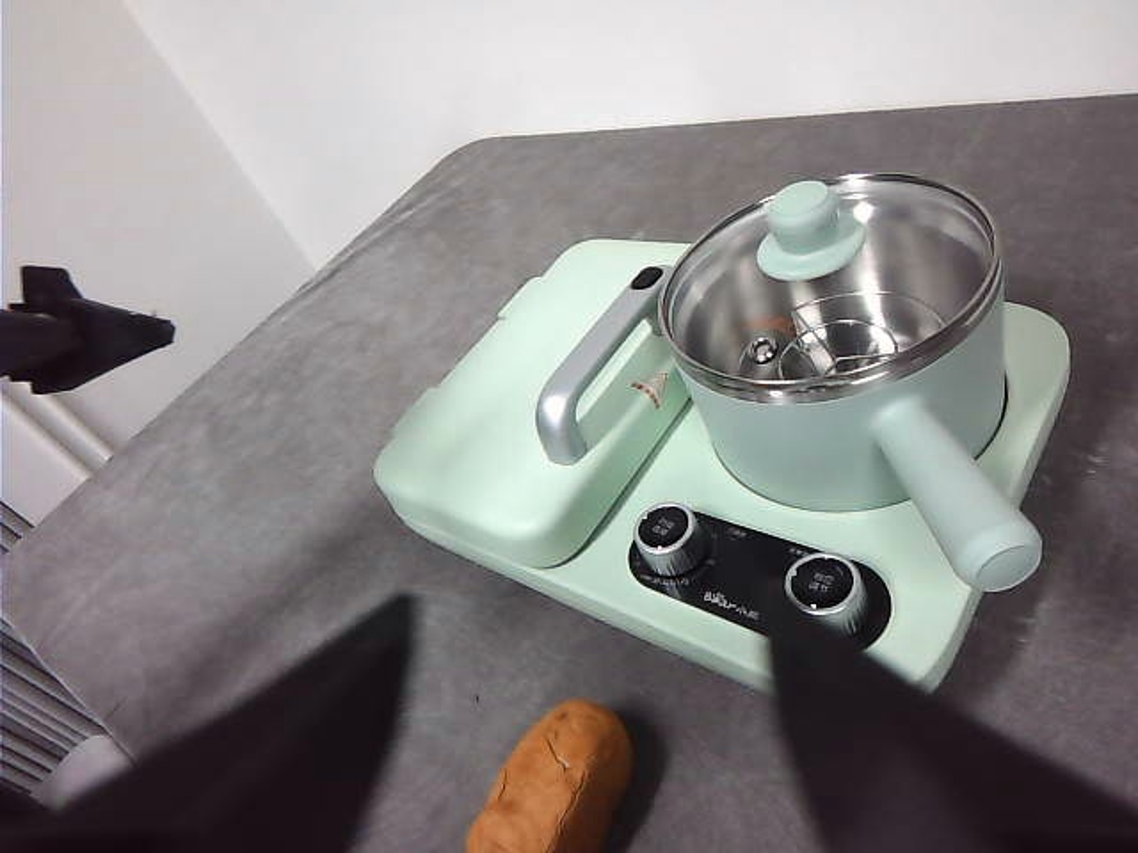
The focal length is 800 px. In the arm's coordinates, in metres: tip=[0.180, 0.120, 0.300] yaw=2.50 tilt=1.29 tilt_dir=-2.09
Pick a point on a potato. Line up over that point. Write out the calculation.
Potato: pixel (562, 781)
Going straight down, the gripper lands: below the image
Gap right in the image ≈ -0.108 m
Gap up in the image ≈ 0.103 m
Image right, in the arm's axes = (cos(yaw), sin(yaw)) = (cos(2.50), sin(2.50)) = (-0.801, 0.598)
Image up, in the arm's axes = (-sin(yaw), cos(yaw)) = (-0.598, -0.801)
Move = gap right * image right + gap up * image up = -0.108 * (-0.801, 0.598) + 0.103 * (-0.598, -0.801) = (0.025, -0.147) m
Target = tip + move = (0.180, 0.120) + (0.025, -0.147) = (0.205, -0.027) m
Distance to move = sqrt(0.025^2 + (-0.147)^2) = 0.149 m
Lined up before moving (within 0.02 m)? 0.149 >= 0.02, so no
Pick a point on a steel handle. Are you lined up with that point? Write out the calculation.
Steel handle: pixel (559, 430)
Going straight down, the gripper lands: below the image
Gap right in the image ≈ -0.080 m
Gap up in the image ≈ 0.252 m
Image right, in the arm's axes = (cos(yaw), sin(yaw)) = (cos(2.50), sin(2.50)) = (-0.801, 0.598)
Image up, in the arm's axes = (-sin(yaw), cos(yaw)) = (-0.598, -0.801)
Move = gap right * image right + gap up * image up = -0.080 * (-0.801, 0.598) + 0.252 * (-0.598, -0.801) = (-0.087, -0.250) m
Target = tip + move = (0.180, 0.120) + (-0.087, -0.250) = (0.093, -0.130) m
Distance to move = sqrt((-0.087)^2 + (-0.250)^2) = 0.265 m
Lined up (within 0.02 m)? 0.265 >= 0.02, so no
